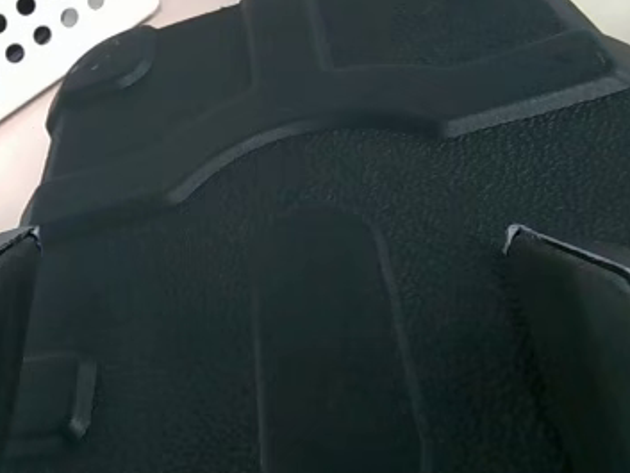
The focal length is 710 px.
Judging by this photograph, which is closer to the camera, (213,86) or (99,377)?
(99,377)

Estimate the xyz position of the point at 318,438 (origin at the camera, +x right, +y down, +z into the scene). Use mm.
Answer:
(0, 26, 92)

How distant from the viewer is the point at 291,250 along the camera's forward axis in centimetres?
11.3

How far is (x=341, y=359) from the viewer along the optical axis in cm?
9.9

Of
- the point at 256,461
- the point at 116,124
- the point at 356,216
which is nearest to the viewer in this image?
the point at 256,461

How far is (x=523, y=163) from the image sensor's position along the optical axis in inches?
4.54

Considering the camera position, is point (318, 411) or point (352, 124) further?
point (352, 124)

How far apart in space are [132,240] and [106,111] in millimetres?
48

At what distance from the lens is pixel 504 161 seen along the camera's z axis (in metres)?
0.116

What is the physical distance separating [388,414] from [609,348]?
27 mm

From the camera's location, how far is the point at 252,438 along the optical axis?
0.093 meters

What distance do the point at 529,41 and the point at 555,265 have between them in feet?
0.201

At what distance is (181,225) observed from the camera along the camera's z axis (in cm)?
12.2

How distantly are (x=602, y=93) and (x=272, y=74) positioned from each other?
0.063 meters

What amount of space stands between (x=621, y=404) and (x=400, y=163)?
55mm

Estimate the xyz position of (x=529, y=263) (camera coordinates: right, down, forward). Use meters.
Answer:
(0.028, 0.003, 0.098)

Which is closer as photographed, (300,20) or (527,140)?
(527,140)

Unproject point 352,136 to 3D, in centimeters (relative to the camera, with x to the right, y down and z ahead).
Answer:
(0.7, -1.8, 12.8)

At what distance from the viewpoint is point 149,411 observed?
99 millimetres

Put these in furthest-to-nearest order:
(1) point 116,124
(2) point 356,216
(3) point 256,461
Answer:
(1) point 116,124 > (2) point 356,216 > (3) point 256,461

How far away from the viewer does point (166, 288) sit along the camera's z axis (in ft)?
0.373

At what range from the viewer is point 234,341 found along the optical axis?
104mm
